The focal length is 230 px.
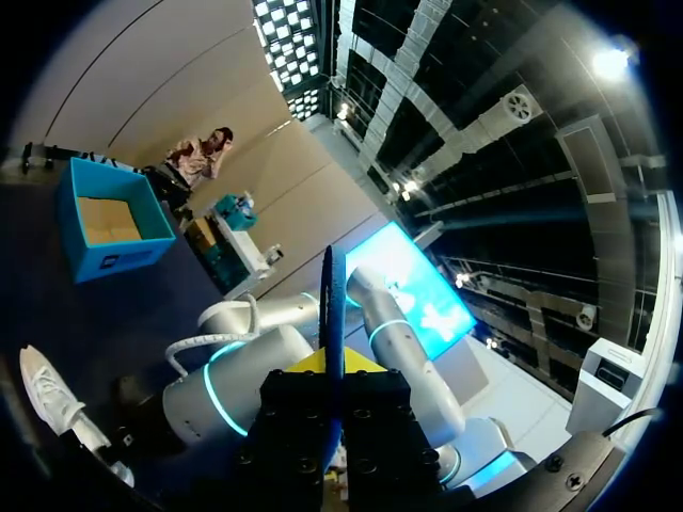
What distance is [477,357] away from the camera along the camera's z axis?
2.122m

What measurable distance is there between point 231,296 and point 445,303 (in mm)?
1678

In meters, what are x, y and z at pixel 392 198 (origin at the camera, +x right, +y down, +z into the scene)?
(1.655, -1.964, 6.774)

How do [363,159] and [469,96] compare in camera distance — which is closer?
[469,96]

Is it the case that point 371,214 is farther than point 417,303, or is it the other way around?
point 371,214

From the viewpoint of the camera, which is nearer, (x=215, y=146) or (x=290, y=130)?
(x=215, y=146)

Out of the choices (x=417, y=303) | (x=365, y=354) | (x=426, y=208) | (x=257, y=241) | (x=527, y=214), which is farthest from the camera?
(x=426, y=208)

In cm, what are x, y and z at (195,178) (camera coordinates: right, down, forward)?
(-127.2, -73.4, 161.0)

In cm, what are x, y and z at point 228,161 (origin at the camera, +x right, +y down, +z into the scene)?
(-134.6, -121.8, 232.4)

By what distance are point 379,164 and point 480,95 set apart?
4.114 meters

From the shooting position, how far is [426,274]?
1558 millimetres

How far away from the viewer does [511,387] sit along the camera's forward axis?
5.423ft

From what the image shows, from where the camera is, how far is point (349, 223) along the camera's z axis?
7.265 feet

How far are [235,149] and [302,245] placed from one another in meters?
1.470

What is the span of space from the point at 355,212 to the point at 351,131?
5.246 meters

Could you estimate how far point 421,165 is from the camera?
4.749m

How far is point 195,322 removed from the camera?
0.653 m

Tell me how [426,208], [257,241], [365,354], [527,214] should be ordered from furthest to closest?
[426,208]
[527,214]
[257,241]
[365,354]

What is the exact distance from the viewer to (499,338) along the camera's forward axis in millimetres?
5169

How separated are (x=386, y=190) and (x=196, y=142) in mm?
6049

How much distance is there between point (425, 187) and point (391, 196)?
157.1 centimetres

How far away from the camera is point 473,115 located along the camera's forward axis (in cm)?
262.6

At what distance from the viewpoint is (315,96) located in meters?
5.411
